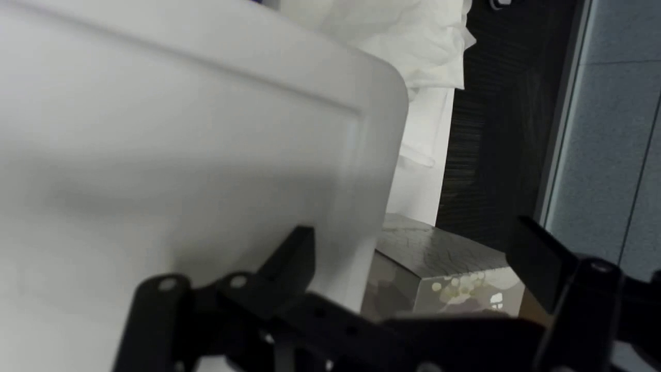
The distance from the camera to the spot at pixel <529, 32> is 5 ft.
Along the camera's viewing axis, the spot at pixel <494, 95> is 5 ft out.
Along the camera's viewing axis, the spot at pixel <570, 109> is 7 ft out.
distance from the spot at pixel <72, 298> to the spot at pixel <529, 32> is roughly 6 ft
